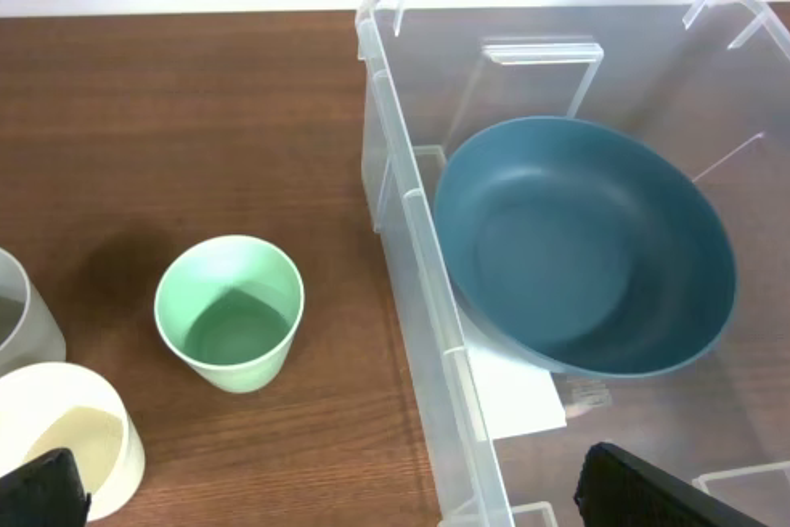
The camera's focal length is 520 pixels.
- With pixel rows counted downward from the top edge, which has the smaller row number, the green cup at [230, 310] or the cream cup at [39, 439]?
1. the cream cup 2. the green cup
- 2. the green cup
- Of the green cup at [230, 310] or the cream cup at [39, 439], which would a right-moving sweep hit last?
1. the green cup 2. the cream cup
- 1. the green cup
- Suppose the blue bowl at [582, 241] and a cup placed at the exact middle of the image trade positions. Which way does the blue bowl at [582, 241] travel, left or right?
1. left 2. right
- 1. left
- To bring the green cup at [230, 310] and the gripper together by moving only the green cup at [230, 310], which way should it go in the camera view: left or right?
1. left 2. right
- 2. right
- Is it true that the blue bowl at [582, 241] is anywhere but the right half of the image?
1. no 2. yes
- 1. no
